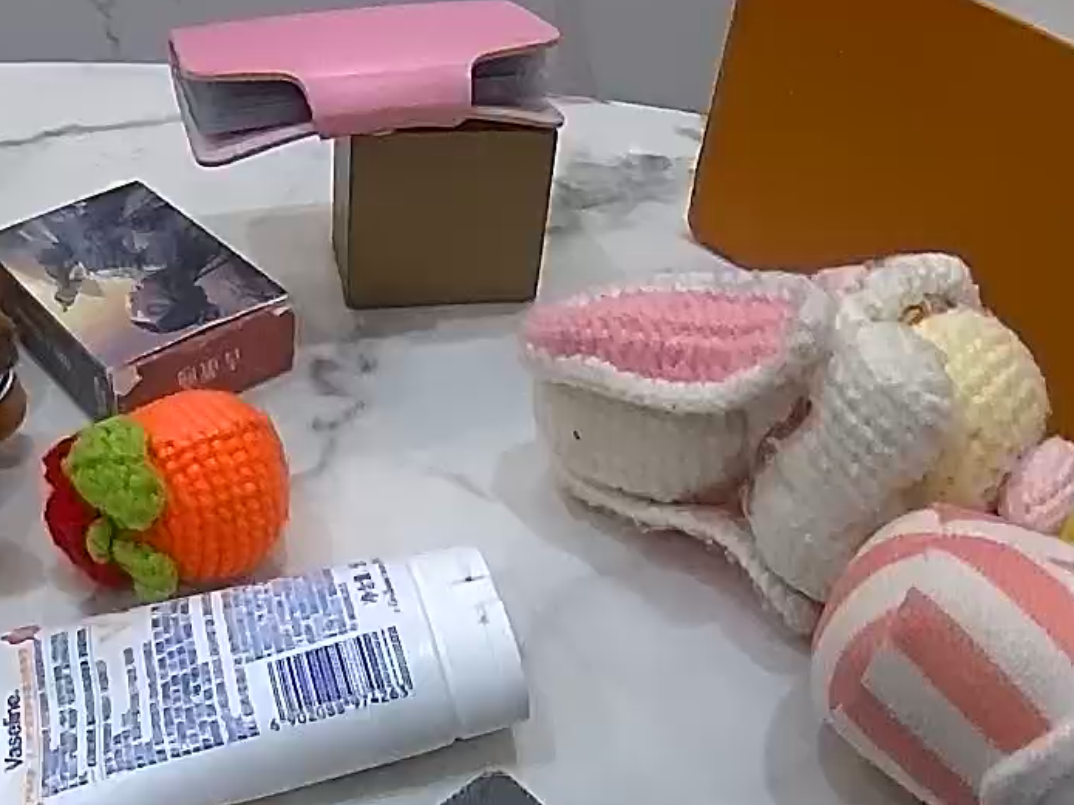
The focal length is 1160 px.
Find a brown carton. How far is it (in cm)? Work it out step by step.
Pixel: (447, 210)
Edges: (332, 213), (548, 205)
Size in pixels = √((548 − 332)² + (213 − 205)²) = 216 px
Real size ≈ 6.1 cm
Distance = focal length × real size / size in pixels = 1160 × 6.1 / 216 = 32.8 cm
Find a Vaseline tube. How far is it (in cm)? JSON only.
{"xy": [238, 697], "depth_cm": 20.8}
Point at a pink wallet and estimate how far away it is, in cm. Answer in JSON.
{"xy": [362, 79], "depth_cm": 27.0}
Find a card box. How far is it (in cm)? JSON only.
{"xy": [138, 295], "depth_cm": 29.1}
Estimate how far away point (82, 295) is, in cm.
28.9
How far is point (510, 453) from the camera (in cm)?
29.1
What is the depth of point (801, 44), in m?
0.30
